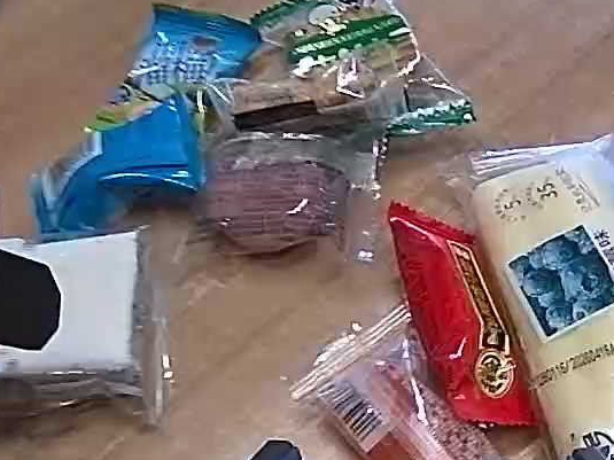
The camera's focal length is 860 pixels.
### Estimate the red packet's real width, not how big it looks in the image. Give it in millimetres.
24

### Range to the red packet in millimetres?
230

